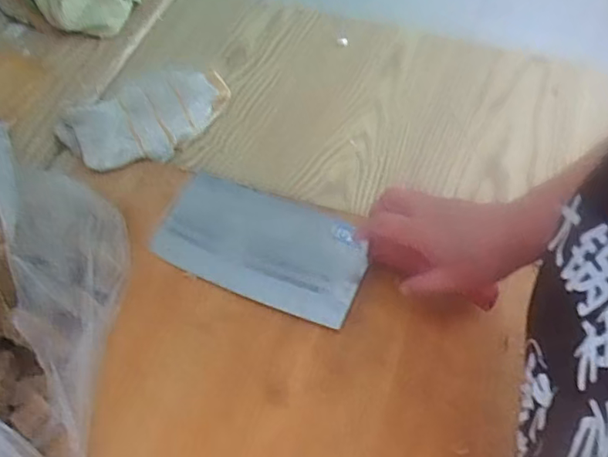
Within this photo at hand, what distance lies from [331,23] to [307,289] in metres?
0.385

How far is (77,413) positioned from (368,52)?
0.543 meters

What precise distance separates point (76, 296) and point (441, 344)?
322 millimetres

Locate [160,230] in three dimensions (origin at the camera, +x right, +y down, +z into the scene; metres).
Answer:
(-0.145, 0.002, 0.556)

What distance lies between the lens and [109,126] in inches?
24.02

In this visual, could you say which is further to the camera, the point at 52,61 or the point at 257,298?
the point at 52,61

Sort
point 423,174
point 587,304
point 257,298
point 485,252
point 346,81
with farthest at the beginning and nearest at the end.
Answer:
point 346,81 → point 423,174 → point 257,298 → point 485,252 → point 587,304

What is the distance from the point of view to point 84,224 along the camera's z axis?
51.6 cm

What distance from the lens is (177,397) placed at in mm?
465

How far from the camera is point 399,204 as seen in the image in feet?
1.475

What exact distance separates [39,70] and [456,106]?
508 millimetres

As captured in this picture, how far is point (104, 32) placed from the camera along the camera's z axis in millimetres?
690

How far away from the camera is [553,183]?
404 mm

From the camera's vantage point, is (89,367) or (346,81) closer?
(89,367)

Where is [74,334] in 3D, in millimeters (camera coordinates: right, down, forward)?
(-193, 89, 462)

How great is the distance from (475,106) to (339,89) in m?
0.166

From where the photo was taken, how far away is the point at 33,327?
436 mm

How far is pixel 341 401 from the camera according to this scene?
46.1cm

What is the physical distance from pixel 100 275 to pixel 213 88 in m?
0.270

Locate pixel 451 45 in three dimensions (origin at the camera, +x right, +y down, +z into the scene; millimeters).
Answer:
(199, -247, 743)

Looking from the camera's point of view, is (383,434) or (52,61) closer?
(383,434)

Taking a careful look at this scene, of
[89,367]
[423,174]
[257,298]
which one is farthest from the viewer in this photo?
[423,174]

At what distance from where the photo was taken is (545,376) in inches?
9.71
